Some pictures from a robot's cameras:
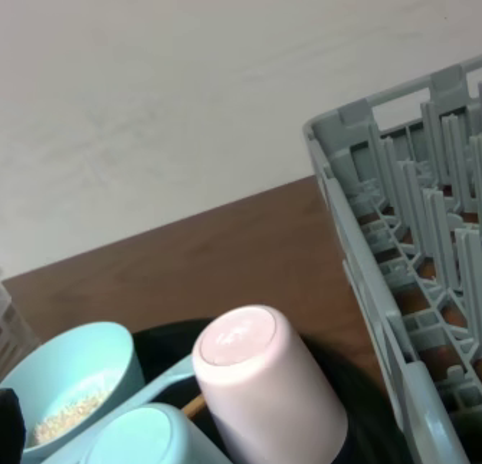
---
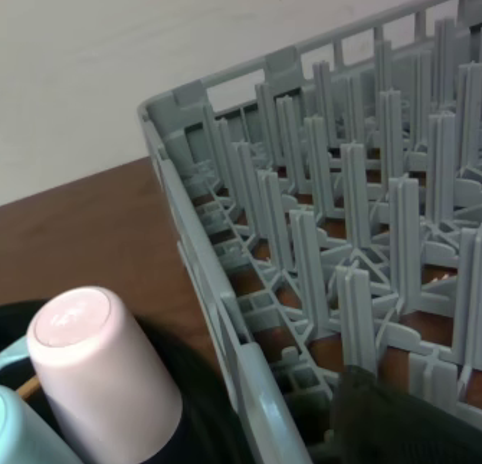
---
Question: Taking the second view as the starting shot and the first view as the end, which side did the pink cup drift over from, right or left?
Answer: left

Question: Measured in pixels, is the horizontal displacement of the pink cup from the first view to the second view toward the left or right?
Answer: left

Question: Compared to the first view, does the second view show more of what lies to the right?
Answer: yes

